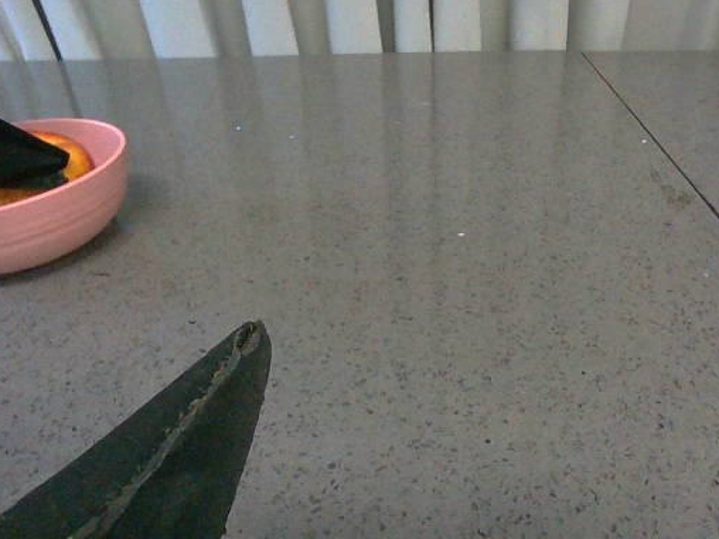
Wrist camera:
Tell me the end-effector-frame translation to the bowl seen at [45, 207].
Left by 0.208 m; down by 0.074 m; forward by 0.171 m.
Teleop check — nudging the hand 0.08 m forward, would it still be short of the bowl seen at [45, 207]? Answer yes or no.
Yes.
